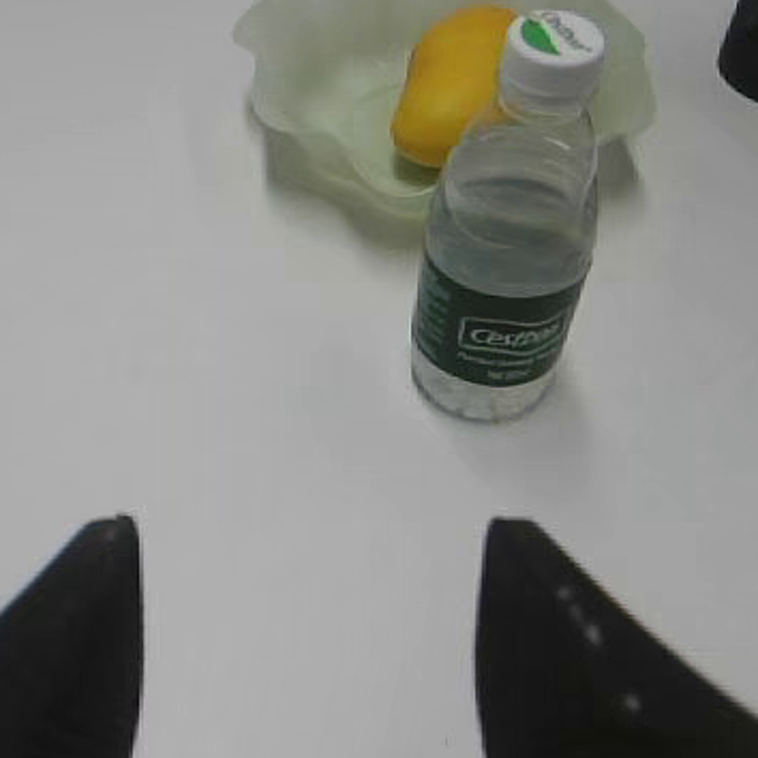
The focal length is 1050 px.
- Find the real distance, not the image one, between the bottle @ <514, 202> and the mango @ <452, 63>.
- 7.6 inches
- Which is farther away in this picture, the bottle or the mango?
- The mango
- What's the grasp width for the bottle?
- 2.2 inches
